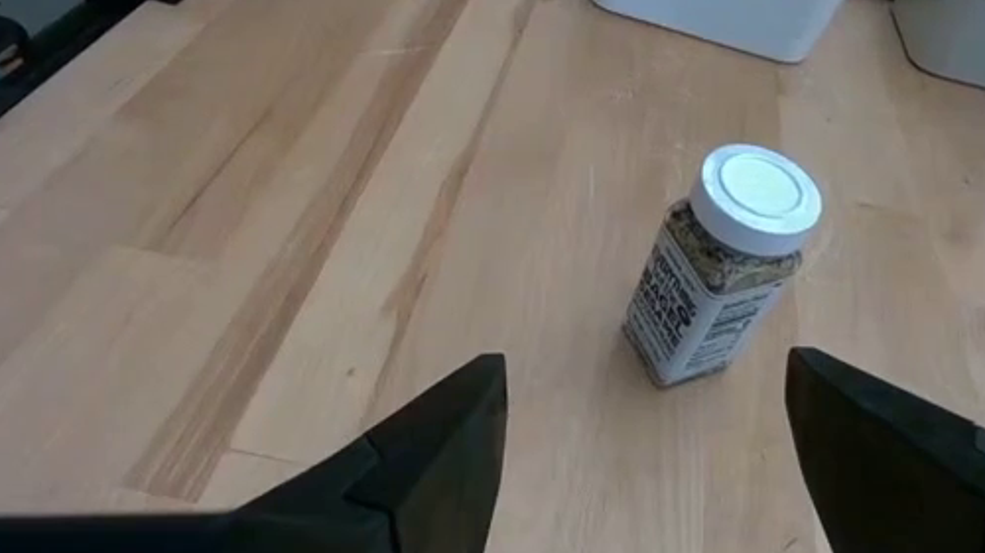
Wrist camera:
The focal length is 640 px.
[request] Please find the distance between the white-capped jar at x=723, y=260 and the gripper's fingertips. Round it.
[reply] 13cm
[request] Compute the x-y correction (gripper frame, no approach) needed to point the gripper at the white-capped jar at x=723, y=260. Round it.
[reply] 4cm right; 2cm down
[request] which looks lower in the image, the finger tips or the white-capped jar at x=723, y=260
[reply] the finger tips
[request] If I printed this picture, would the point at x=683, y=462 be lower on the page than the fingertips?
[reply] yes
